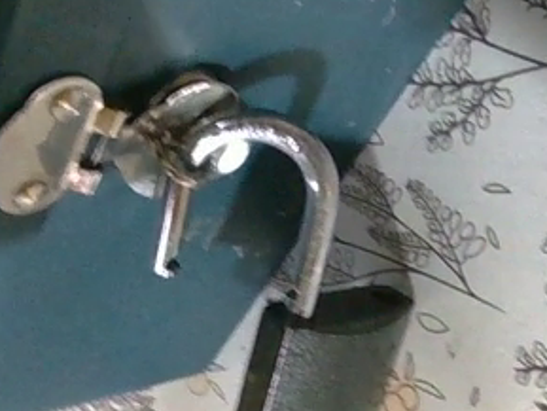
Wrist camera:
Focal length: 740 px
closest between the spot at pixel (440, 357) and the spot at pixel (220, 148): The spot at pixel (220, 148).
the spot at pixel (152, 410) observed depth: 201 millimeters.
the spot at pixel (534, 294) vs the spot at pixel (122, 307) farther: The spot at pixel (122, 307).
the spot at pixel (320, 317) depth value: 120 millimeters.
the spot at pixel (254, 178) depth (from camera): 129 millimeters.
